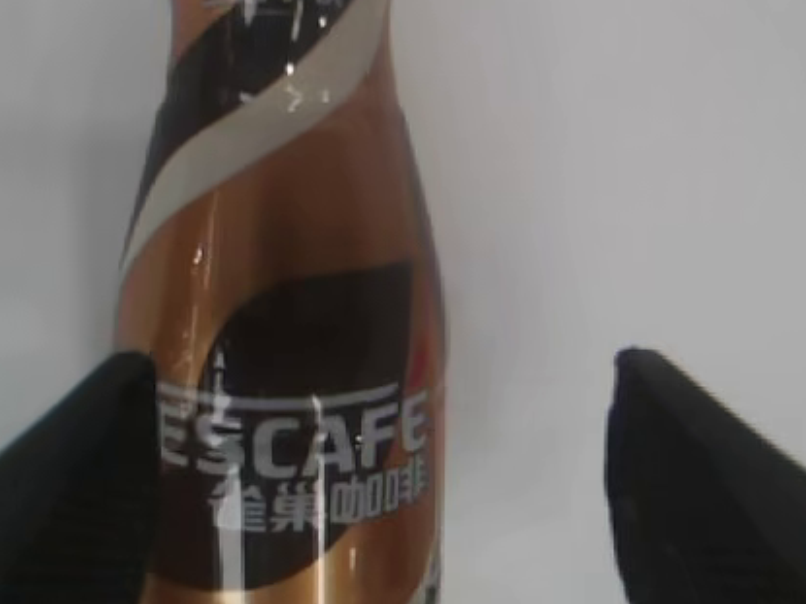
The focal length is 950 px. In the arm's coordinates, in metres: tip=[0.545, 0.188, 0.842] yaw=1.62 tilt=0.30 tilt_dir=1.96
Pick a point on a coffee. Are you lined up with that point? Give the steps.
Coffee: at (280, 317)
Spot straight below the gripper: (340, 342)
Offset right in the image ≈ -0.009 m
Offset up in the image ≈ 0.004 m
Image right, in the arm's axes = (cos(yaw), sin(yaw)) = (cos(1.62), sin(1.62)) = (-0.049, 0.999)
Image up, in the arm's axes = (-sin(yaw), cos(yaw)) = (-0.999, -0.049)
Move = offset right · image right + offset up · image up = -0.009 · (-0.049, 0.999) + 0.004 · (-0.999, -0.049) = (-0.004, -0.009) m
Target = tip + move = (0.545, 0.188) + (-0.004, -0.009) = (0.541, 0.179) m
Distance to move = √((-0.004)² + (-0.009)²) = 0.010 m
Lined up (within 0.02 m)? 0.010 < 0.02, so yes
